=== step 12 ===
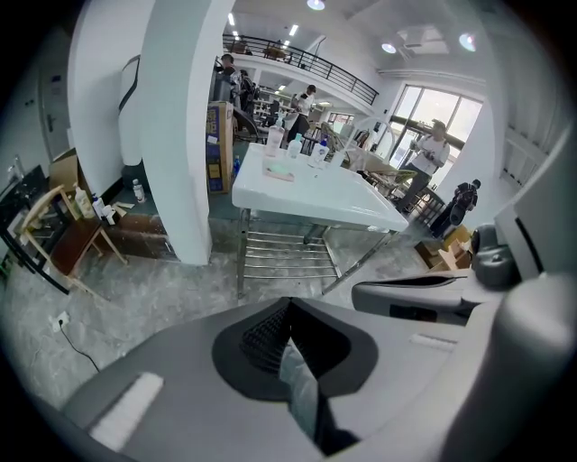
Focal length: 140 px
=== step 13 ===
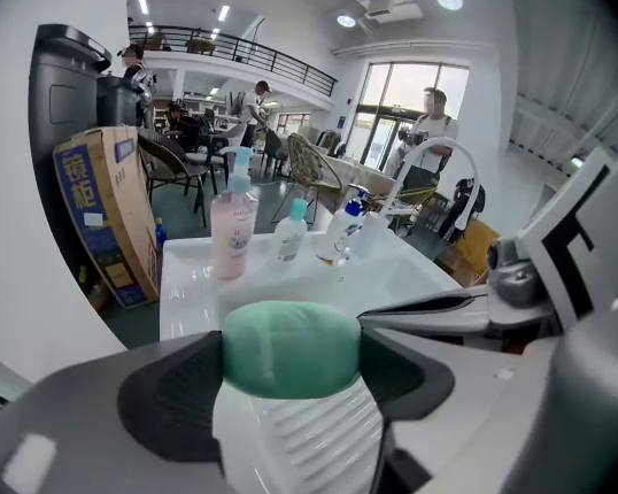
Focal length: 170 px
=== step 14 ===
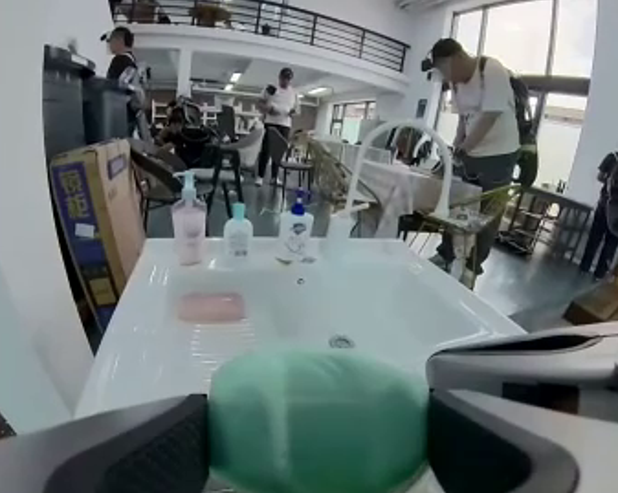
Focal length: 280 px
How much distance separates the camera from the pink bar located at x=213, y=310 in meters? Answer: around 0.494 metres
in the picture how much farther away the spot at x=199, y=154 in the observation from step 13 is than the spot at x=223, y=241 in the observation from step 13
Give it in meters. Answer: around 1.027 metres
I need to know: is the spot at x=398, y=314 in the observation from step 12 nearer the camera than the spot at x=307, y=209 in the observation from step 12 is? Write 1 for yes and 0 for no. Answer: 1
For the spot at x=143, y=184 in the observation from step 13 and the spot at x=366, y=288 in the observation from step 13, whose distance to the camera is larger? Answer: the spot at x=143, y=184 in the observation from step 13
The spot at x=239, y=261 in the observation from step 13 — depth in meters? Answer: around 0.251 metres
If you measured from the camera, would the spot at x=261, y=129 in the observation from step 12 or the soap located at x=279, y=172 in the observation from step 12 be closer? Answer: the soap located at x=279, y=172 in the observation from step 12
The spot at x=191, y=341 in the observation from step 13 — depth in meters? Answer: around 0.058 metres
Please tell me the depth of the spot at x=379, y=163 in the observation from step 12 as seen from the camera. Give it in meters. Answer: around 1.292 metres
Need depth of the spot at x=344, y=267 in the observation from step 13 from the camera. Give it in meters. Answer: around 0.407 metres
